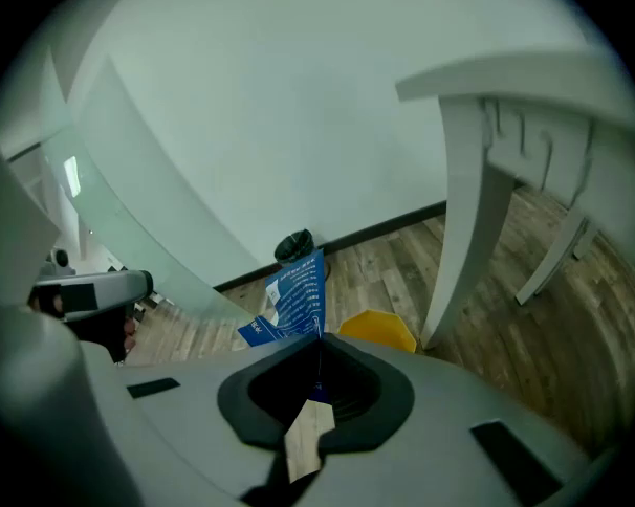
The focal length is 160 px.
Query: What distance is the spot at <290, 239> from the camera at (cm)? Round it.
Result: Maybe 97 cm.
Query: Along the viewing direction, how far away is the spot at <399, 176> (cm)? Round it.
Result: Maybe 78 cm.
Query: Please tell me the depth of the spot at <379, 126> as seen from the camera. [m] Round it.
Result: Close to 0.61 m.
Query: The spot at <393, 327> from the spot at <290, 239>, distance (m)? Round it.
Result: approx 0.74 m
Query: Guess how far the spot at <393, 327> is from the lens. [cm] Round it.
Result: That's 45 cm.
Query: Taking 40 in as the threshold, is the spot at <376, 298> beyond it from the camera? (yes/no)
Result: no
